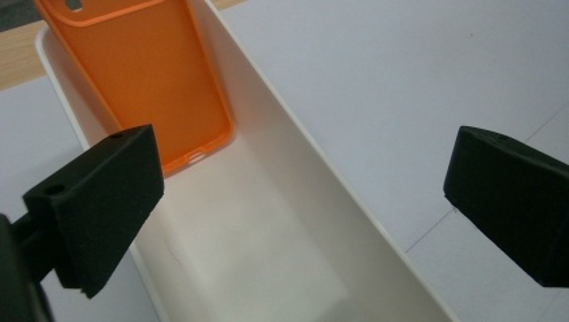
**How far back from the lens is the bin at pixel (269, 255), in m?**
That's 0.207 meters.

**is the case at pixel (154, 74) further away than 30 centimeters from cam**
no

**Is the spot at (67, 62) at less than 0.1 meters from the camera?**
no

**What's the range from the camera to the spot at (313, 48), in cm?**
I'd say 30.4 centimeters.

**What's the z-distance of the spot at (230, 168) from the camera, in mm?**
232 millimeters or so.

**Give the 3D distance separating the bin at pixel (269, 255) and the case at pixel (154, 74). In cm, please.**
14.5 centimeters

